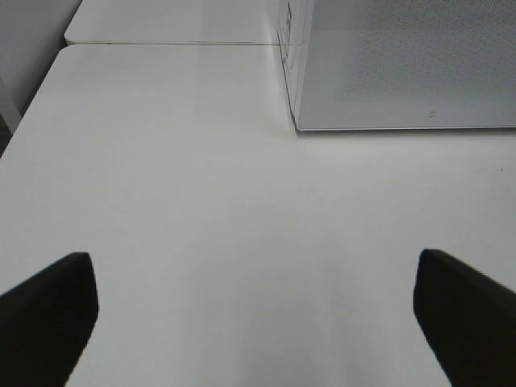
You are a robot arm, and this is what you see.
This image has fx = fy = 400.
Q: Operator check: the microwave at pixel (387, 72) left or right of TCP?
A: Right.
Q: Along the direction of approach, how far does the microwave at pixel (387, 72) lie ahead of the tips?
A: Approximately 36.1 centimeters.
